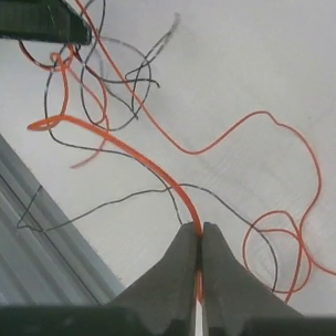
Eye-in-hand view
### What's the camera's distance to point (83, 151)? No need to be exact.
44 centimeters, roughly.

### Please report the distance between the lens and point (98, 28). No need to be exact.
Estimated at 47 centimeters.

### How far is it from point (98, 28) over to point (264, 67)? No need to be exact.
Somewhere around 19 centimeters.

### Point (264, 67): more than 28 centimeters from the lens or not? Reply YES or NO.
YES.

